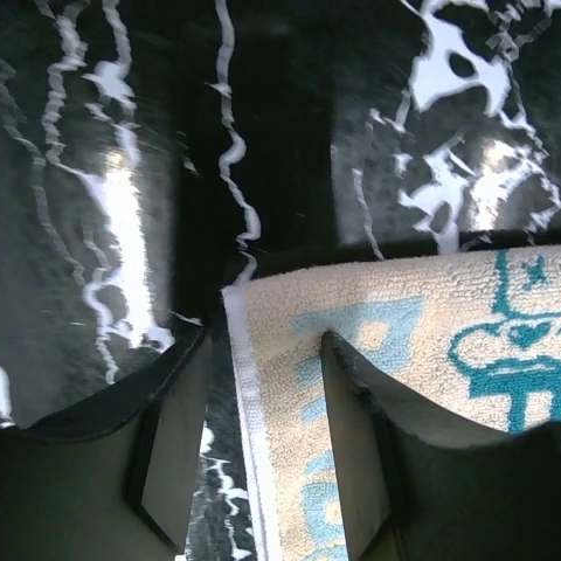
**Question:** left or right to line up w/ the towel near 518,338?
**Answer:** right

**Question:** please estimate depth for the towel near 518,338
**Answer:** 6.1in

